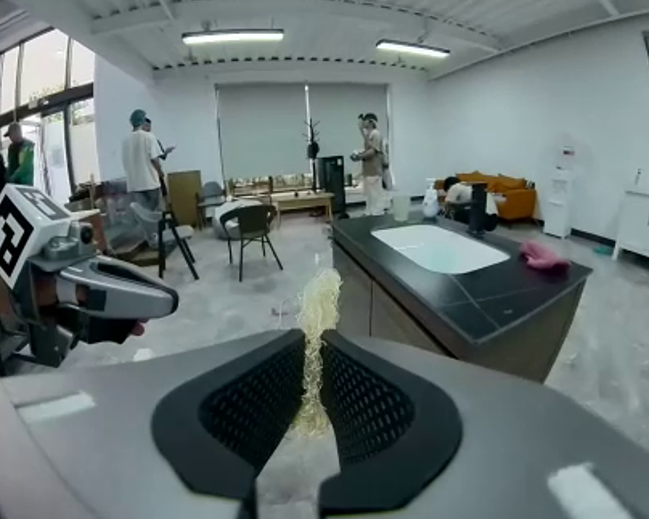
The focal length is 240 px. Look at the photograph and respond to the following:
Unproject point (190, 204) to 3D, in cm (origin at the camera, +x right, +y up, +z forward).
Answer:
(-240.4, 91.0, 391.3)

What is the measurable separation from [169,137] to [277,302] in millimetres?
3919

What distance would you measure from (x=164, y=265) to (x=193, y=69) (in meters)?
3.59

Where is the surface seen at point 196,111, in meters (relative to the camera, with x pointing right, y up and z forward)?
(-2.354, 2.610, 3.556)

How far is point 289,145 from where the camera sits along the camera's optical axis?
425.3cm

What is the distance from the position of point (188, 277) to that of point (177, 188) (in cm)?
248.8

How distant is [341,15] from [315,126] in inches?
94.55

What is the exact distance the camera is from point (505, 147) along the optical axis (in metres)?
3.15

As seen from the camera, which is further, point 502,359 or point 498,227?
point 498,227

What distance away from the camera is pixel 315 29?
243.2 cm

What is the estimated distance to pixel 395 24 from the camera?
2015mm

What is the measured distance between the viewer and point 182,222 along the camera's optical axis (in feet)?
12.96

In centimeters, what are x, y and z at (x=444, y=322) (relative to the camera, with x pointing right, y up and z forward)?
(21.2, -11.7, 41.6)

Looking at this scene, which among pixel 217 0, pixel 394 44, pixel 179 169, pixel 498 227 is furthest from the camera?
pixel 179 169

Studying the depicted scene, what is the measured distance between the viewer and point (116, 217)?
3.25m

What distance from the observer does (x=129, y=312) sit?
15.6 centimetres

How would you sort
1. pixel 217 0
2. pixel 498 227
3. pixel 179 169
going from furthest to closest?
pixel 179 169, pixel 498 227, pixel 217 0

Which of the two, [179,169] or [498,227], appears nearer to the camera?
[498,227]

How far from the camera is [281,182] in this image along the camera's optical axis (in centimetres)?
445.1

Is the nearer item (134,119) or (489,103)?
(134,119)

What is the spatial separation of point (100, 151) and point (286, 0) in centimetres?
421.2

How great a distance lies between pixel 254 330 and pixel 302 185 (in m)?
3.55

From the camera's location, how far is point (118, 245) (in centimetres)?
249.4
